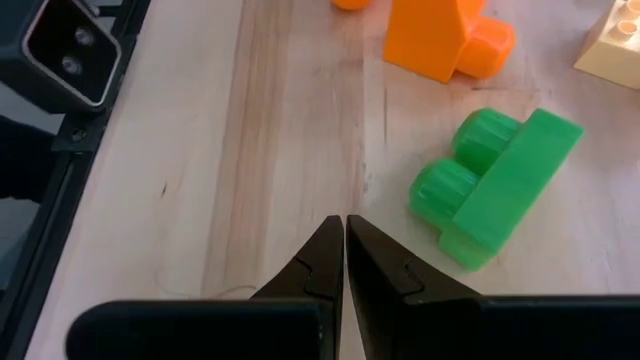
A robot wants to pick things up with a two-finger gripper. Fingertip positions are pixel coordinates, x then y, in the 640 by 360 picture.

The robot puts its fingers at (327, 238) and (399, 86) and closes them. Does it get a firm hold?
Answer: No

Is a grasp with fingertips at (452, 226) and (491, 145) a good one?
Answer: No

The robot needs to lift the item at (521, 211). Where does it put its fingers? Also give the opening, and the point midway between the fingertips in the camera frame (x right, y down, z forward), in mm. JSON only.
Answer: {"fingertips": [[413, 145], [540, 225]], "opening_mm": 61, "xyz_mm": [68, 2, 142]}

